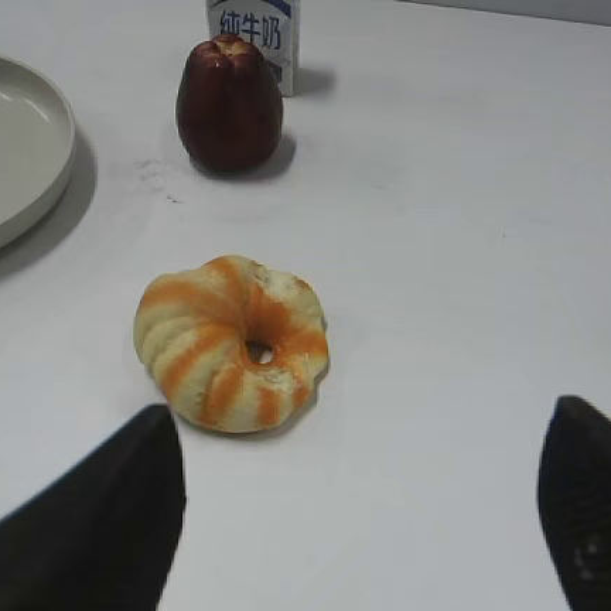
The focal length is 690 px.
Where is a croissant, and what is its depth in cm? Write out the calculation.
Position in the image: (232, 362)
Opposite edges: (150, 375), (324, 318)
Size in pixels = sqrt((324 - 150)^2 + (375 - 318)^2) = 183 px
Real size ≈ 9.7 cm
Distance from the camera = focal length * real size / size in pixels = 690 * 9.7 / 183 = 36.6 cm
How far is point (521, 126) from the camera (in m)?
0.53
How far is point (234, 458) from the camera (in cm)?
34.9
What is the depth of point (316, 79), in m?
0.55
